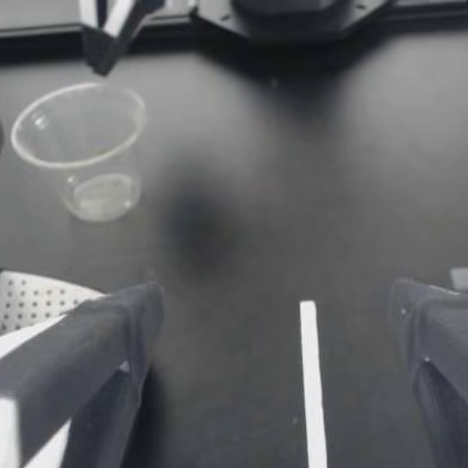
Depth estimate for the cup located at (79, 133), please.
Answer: 20.3 in
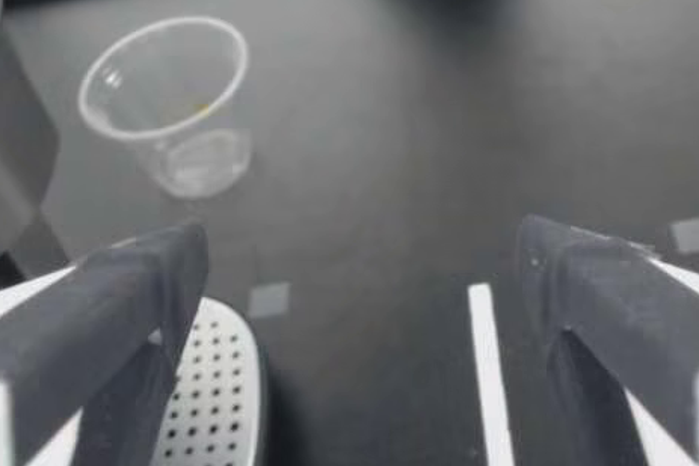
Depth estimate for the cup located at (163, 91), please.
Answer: 21.4 in
